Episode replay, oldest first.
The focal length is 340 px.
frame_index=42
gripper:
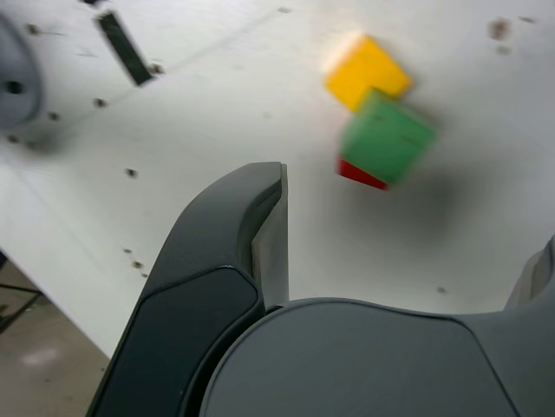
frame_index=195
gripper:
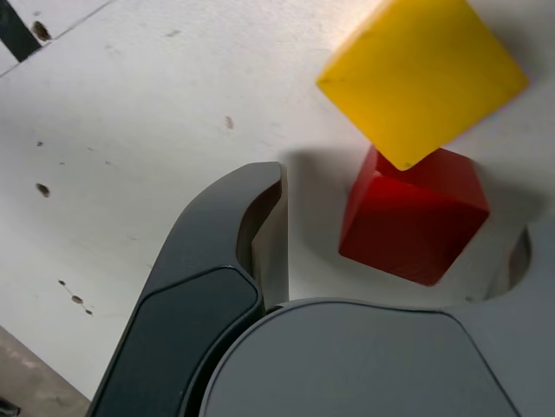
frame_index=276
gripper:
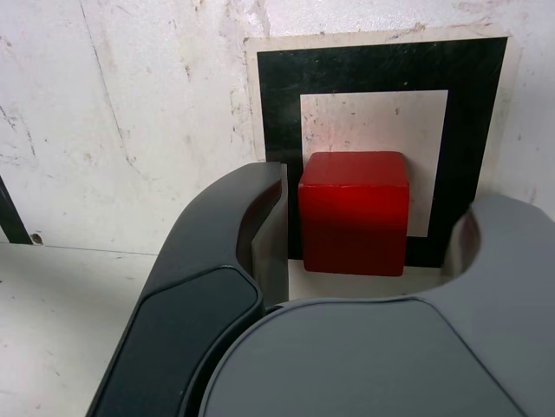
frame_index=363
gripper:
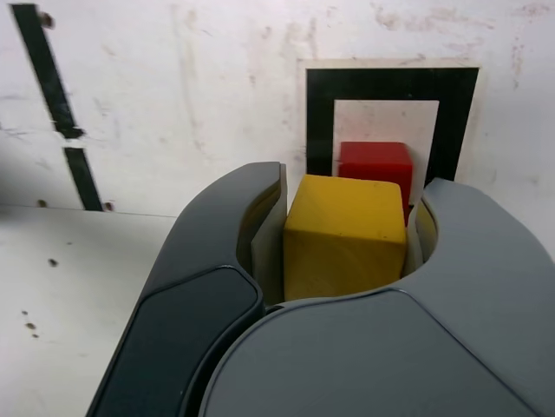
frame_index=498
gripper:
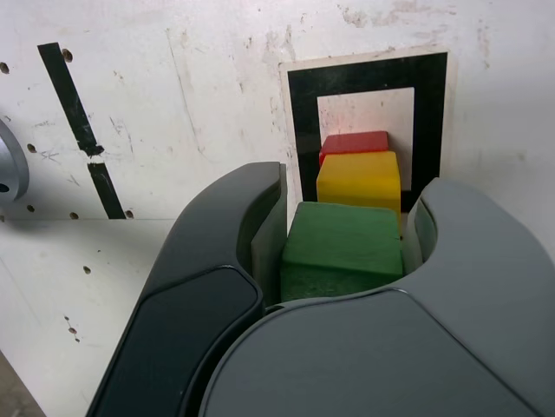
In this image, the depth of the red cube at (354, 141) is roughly 214 mm.
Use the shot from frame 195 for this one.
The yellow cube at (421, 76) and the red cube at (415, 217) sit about 41 mm from each other.
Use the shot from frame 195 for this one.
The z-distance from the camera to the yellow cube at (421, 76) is 91 mm.
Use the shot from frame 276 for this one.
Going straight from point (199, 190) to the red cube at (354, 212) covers 91 mm.
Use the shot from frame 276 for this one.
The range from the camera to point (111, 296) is 234 mm.
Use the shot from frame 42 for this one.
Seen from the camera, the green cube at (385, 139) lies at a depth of 217 mm.
